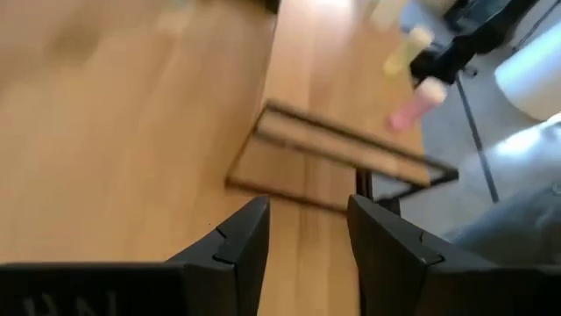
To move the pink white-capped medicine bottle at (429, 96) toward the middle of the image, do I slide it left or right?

Left

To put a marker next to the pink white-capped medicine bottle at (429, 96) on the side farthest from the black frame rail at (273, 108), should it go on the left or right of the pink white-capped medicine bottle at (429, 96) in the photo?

Right

